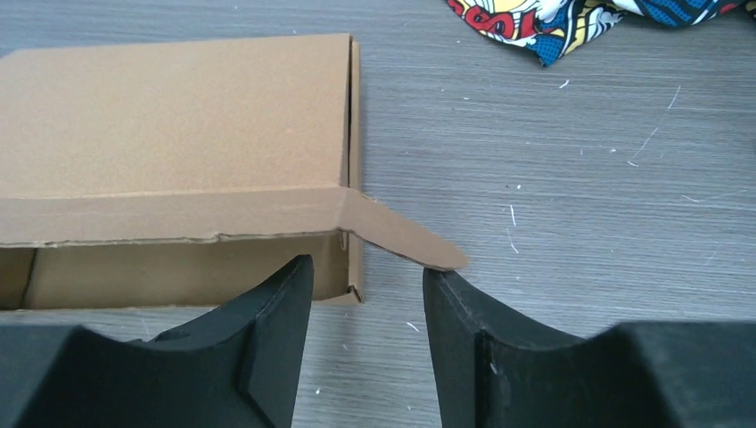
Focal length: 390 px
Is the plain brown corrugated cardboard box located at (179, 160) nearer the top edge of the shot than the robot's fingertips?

yes

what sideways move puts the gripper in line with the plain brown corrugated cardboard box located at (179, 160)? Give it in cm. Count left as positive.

+8.7

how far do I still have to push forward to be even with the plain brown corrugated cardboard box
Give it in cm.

5.3

